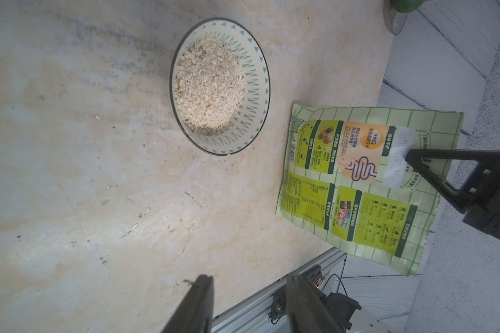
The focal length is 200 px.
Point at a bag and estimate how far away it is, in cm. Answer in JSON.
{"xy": [353, 195], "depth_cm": 28.9}
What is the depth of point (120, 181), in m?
0.21
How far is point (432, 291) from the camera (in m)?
0.56
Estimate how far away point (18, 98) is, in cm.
15.2
